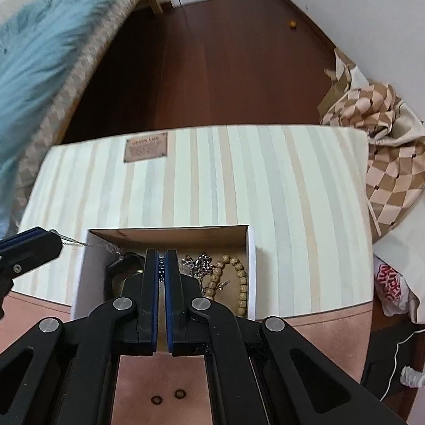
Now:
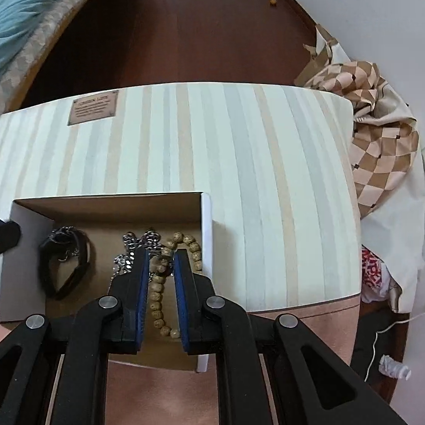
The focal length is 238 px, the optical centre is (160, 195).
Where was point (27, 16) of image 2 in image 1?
[67, 51]
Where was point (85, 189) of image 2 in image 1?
[144, 220]
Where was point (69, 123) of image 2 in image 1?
[125, 161]
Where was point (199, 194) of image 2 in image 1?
[245, 227]
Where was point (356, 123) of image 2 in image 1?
[375, 146]
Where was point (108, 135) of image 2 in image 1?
[162, 173]
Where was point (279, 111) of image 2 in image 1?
[304, 150]
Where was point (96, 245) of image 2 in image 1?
hidden
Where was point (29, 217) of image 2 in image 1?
[99, 244]
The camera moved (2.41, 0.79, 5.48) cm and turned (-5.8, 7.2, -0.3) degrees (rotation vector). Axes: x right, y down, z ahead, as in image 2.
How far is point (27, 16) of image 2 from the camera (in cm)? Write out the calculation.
Same point in image 1: (67, 51)
Lens distortion: too large to triangulate
Estimated depth ≈ 44.7 cm
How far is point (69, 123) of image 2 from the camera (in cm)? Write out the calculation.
Same point in image 1: (125, 161)
Lens distortion: too large to triangulate
Estimated depth ≈ 30.6 cm
